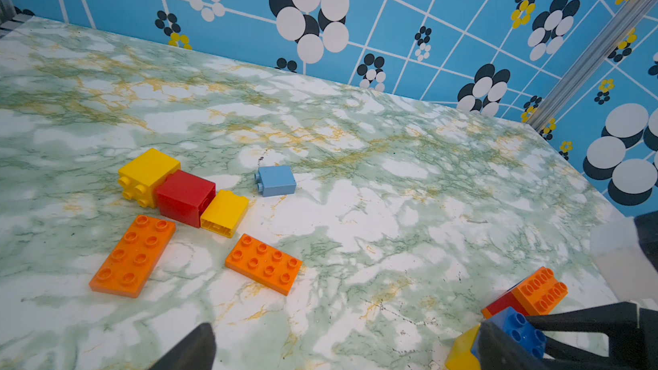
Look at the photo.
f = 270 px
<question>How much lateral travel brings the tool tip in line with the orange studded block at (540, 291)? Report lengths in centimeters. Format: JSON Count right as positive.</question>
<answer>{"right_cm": 20.5}</answer>
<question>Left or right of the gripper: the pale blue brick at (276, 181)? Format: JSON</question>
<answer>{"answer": "left"}</answer>
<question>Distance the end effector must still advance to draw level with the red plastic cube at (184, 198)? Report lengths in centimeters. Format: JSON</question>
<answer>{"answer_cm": 15.5}</answer>
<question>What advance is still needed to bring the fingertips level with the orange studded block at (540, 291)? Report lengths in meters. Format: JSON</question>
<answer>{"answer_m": 0.137}</answer>
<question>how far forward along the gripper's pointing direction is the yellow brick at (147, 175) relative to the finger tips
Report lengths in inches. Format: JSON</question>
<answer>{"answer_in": 6.5}</answer>
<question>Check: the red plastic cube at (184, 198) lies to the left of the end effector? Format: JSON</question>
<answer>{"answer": true}</answer>
